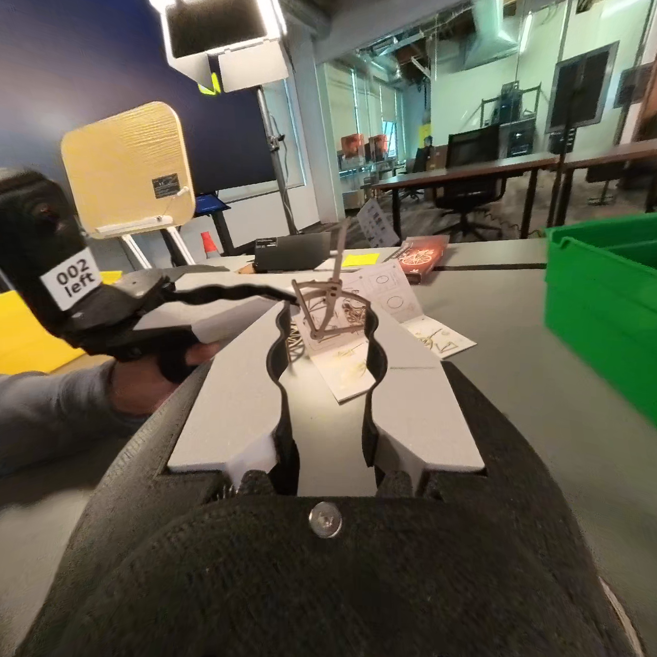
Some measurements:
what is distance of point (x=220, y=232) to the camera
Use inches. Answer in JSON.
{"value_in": 78.7}
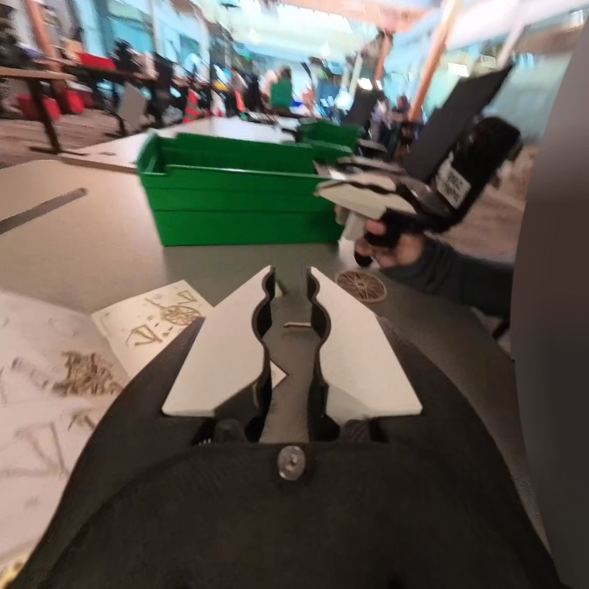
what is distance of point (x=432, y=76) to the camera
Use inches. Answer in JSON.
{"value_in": 181.6}
